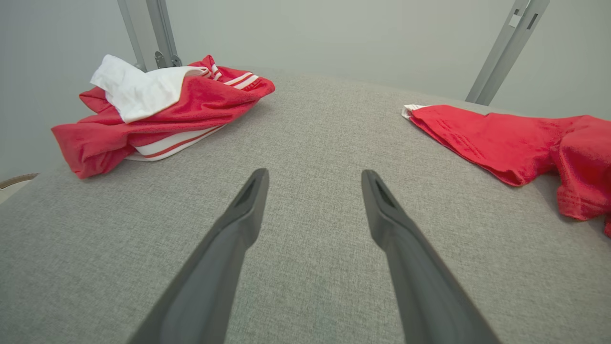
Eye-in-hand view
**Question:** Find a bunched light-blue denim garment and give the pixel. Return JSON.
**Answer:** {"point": null}

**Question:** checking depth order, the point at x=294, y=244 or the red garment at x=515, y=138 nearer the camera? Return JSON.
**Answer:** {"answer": "point at x=294, y=244"}

